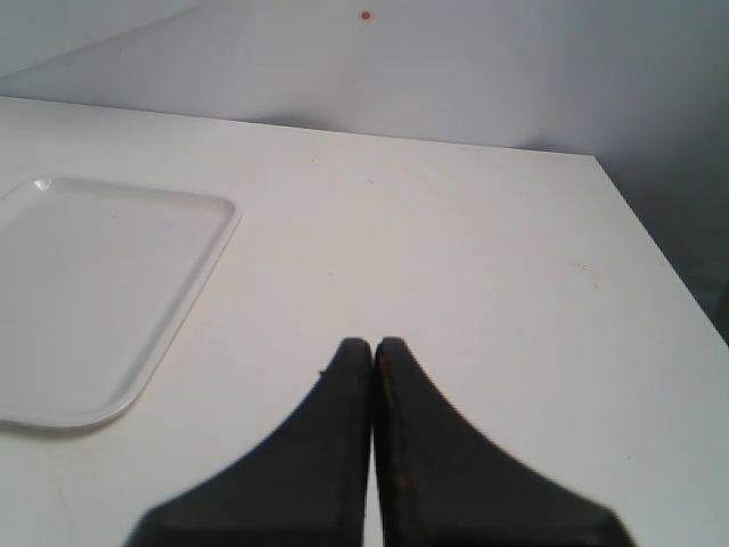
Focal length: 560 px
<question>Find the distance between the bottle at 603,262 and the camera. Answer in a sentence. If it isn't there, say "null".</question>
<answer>null</answer>
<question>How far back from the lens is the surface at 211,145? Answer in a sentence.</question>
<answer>Relative to the camera, the surface at 211,145 sits at a depth of 63.8 cm.</answer>
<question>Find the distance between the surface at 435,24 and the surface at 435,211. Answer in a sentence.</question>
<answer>The segment joining the surface at 435,24 and the surface at 435,211 has a length of 23.0 cm.</answer>
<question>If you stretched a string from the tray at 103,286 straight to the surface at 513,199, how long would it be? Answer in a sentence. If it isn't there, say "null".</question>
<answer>The surface at 513,199 lies at a distance from the tray at 103,286 of about 39.9 cm.</answer>
